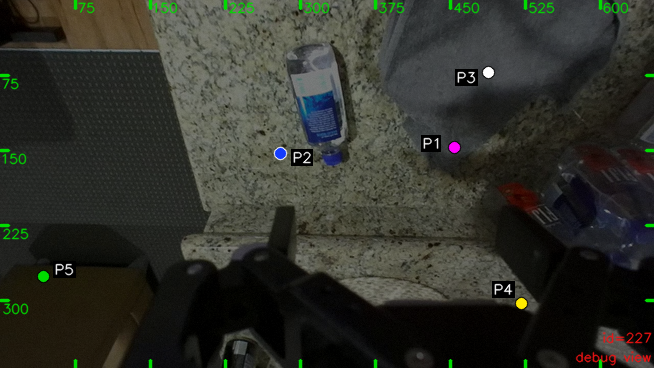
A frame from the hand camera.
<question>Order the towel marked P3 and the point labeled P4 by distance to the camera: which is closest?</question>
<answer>towel marked P3</answer>
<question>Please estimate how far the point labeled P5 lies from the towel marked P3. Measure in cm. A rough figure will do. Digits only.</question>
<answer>240</answer>
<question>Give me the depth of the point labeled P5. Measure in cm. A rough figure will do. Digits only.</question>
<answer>201</answer>
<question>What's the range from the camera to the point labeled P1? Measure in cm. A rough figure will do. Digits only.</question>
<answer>48</answer>
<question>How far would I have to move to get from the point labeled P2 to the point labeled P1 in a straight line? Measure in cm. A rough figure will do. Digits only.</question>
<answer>28</answer>
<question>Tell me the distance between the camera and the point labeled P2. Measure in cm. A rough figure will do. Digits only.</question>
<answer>62</answer>
